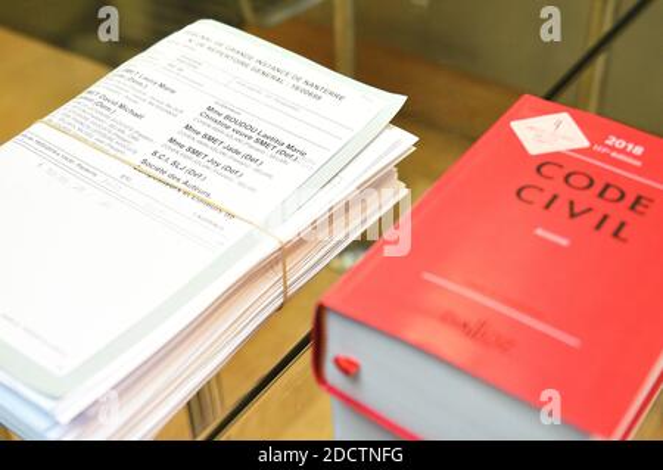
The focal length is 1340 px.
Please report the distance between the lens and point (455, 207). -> Somewhere near 36.3 inches.
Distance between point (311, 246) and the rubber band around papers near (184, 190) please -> I get 4.1 inches.
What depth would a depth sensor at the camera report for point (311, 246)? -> The depth is 40.0 inches.
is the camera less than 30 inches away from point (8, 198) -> No
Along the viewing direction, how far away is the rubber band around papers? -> I'd estimate 39.7 inches.
